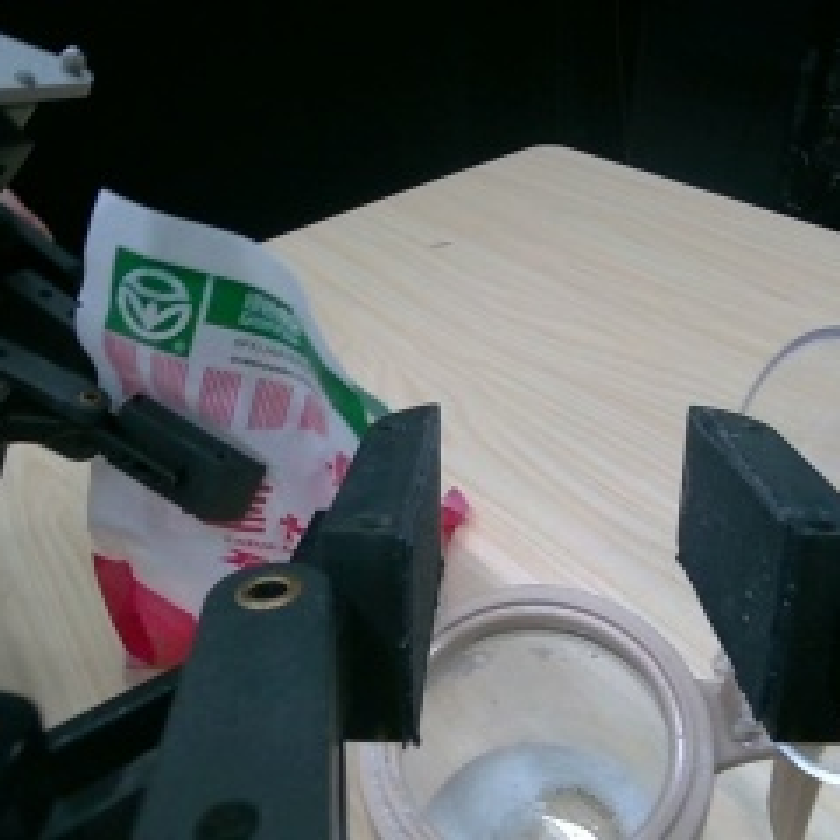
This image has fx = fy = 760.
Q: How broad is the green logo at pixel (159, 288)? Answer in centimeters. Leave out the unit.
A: 2.0
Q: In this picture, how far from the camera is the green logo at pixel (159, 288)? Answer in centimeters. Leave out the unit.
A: 17.8
